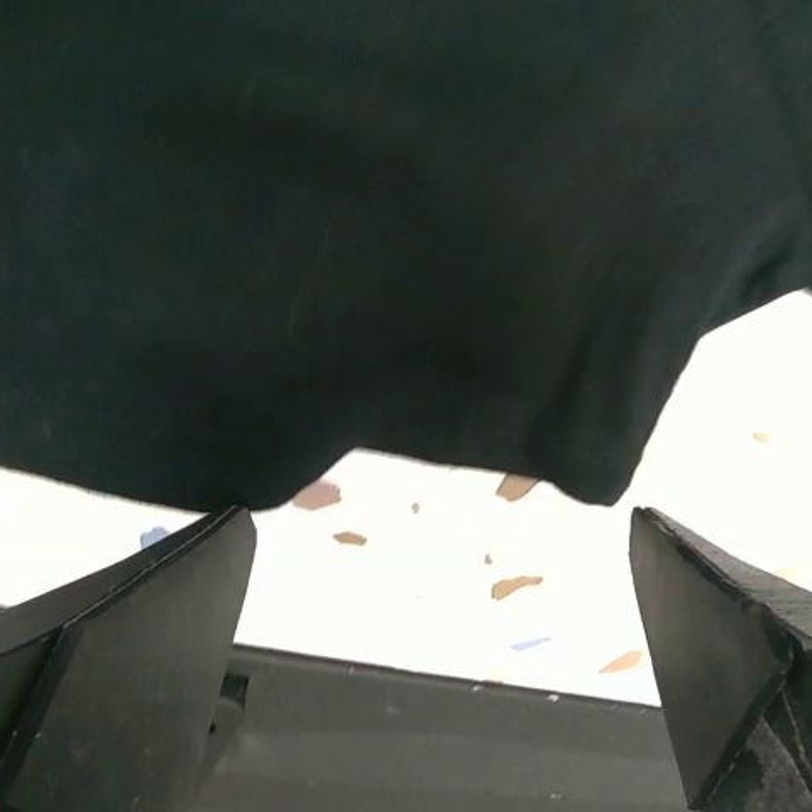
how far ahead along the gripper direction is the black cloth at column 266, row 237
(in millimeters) 38
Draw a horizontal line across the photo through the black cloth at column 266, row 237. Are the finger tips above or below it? below
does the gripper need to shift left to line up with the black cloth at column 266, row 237 yes
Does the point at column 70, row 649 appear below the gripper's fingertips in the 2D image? yes
